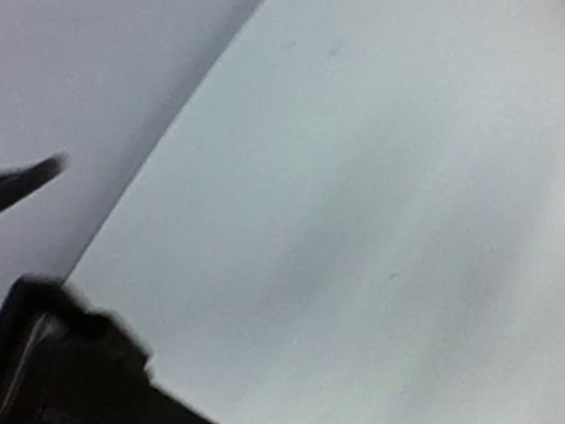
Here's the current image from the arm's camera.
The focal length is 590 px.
What distance is pixel (506, 27) from the camera at?
Answer: Looking through the camera, pixel (506, 27) is about 471 mm away.
What's the camera depth reading for pixel (78, 329)?
Answer: The range from the camera to pixel (78, 329) is 142 mm.
How far off is pixel (425, 304) from whoever took this picture?
Answer: Pixel (425, 304) is at a depth of 399 mm.
Which object has the greater depth, pixel (545, 92) or pixel (112, 402)?
Answer: Seen from the camera, of pixel (545, 92) and pixel (112, 402) the further one is pixel (545, 92).
Which has the larger depth value, pixel (248, 2) or pixel (402, 214)?
Answer: Of pixel (248, 2) and pixel (402, 214), the one sitting further away is pixel (248, 2).
